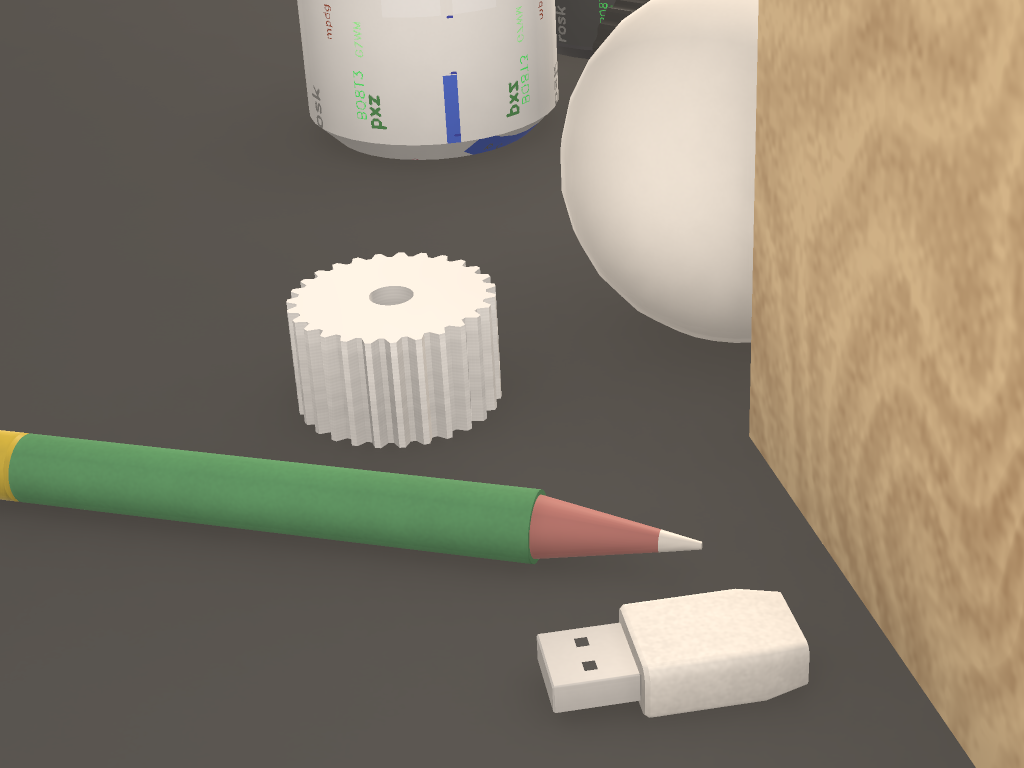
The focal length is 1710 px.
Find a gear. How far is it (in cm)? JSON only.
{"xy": [395, 349], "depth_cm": 28.4}
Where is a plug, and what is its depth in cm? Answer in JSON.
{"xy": [679, 655], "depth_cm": 22.5}
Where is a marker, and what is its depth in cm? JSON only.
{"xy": [316, 501], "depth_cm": 26.2}
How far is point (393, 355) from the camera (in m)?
0.284
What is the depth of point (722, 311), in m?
0.296
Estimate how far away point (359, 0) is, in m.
0.391
